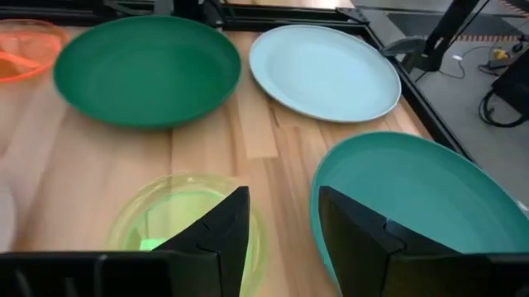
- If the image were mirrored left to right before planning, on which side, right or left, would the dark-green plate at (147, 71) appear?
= right
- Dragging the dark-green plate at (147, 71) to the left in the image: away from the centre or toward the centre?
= away from the centre
